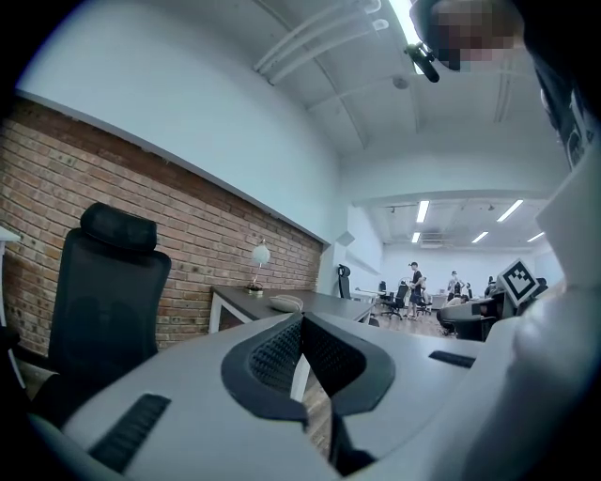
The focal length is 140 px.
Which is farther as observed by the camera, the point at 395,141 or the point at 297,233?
the point at 395,141

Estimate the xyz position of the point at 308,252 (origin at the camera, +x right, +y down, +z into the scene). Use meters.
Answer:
(0.097, 0.134, 1.795)

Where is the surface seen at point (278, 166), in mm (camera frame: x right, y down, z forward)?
(-206, -691, 1201)

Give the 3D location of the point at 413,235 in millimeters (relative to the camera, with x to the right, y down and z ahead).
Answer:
(4431, -255, 4701)

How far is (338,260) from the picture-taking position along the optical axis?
2.050 metres

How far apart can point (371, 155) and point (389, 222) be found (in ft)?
10.175

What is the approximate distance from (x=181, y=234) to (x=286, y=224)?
0.971m

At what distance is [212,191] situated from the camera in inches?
34.45

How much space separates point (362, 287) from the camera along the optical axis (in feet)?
13.096

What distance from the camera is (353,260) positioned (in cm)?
327.6

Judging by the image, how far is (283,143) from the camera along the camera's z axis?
1.244 m

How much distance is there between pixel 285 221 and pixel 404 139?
245.4 cm

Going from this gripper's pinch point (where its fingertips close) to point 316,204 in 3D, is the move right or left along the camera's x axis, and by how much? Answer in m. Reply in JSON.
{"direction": "right", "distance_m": 0.192}

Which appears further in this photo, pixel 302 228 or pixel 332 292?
pixel 332 292

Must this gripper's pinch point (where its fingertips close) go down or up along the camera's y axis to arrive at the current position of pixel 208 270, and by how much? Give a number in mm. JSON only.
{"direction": "down", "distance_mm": 139}

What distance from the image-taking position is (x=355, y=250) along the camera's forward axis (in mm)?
3052

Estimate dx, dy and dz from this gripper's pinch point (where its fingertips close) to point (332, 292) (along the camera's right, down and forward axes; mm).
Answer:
(441, 662, 1785)

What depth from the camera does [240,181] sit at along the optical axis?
35.92 inches

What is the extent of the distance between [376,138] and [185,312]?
3.425 meters

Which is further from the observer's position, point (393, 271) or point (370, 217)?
point (393, 271)

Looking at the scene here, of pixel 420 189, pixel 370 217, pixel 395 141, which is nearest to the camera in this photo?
pixel 420 189

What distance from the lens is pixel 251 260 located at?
113.4cm

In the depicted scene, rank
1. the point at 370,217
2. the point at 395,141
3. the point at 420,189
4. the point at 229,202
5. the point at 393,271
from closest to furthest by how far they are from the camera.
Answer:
the point at 229,202, the point at 420,189, the point at 395,141, the point at 370,217, the point at 393,271

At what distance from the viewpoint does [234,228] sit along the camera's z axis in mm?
1018

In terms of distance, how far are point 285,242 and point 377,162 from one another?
1988 millimetres

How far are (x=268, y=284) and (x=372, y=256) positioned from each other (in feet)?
13.666

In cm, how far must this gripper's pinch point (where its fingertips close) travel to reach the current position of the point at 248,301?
73.5
